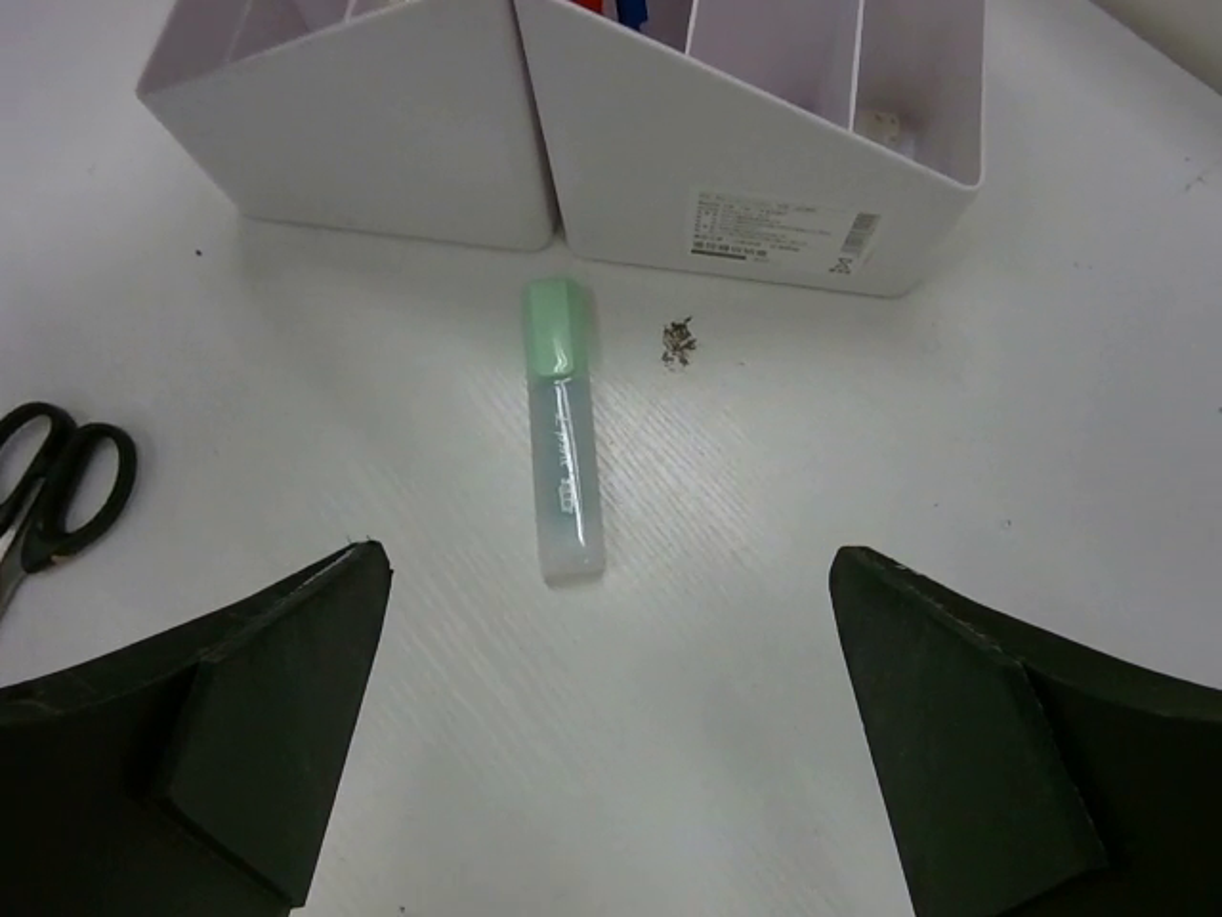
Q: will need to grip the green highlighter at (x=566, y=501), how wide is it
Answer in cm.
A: 2.4 centimetres
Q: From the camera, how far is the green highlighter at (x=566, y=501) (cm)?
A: 28.3 centimetres
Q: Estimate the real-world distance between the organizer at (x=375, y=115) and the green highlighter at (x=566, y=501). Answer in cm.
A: 14.7 centimetres
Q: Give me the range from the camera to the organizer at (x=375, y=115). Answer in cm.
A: 24.4 centimetres
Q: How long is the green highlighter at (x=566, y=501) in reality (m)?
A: 0.115 metres
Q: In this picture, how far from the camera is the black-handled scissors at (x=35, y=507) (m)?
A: 0.284 metres
